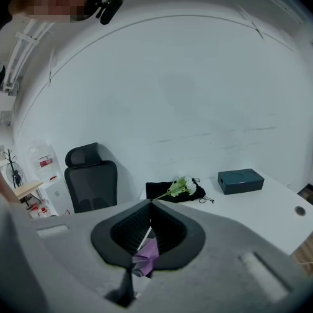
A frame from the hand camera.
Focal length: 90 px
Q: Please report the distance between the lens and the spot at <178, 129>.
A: roughly 56.4 cm
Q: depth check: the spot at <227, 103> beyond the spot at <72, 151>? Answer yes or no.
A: no
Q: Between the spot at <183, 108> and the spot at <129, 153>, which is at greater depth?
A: the spot at <129, 153>
